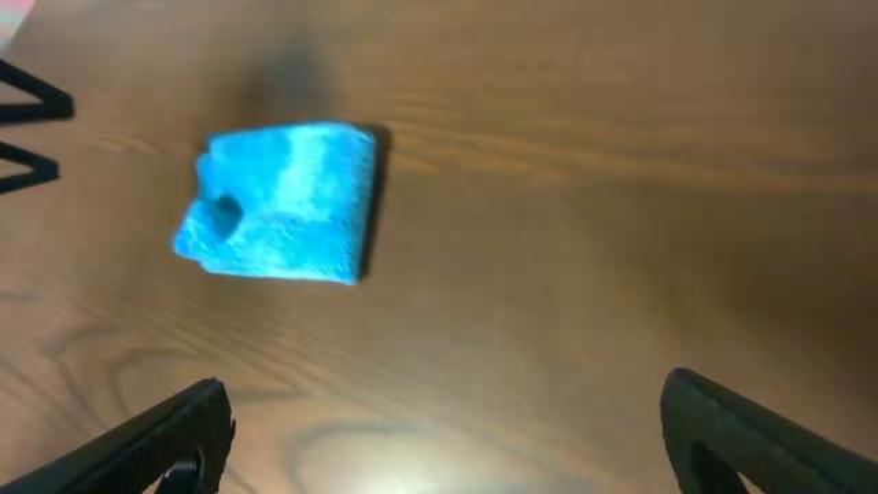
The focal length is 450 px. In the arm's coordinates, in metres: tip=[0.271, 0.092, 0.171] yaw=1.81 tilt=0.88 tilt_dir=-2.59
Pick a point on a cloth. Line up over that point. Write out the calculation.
Cloth: pixel (276, 218)
Spot straight below the gripper: (548, 423)
Error right in the picture ~ -0.183 m
Error up in the picture ~ 0.143 m
Picture right, in the arm's axes = (cos(yaw), sin(yaw)) = (cos(1.81), sin(1.81)) = (-0.237, 0.972)
Picture up, in the arm's axes = (-sin(yaw), cos(yaw)) = (-0.972, -0.237)
Move = error right * picture right + error up * picture up = -0.183 * (-0.237, 0.972) + 0.143 * (-0.972, -0.237) = (-0.096, -0.212) m
Target = tip + move = (0.271, 0.092) + (-0.096, -0.212) = (0.175, -0.120) m
Length of the move = sqrt((-0.096)**2 + (-0.212)**2) = 0.233 m
Lined up before the move (within 0.02 m)? 0.233 >= 0.02, so no
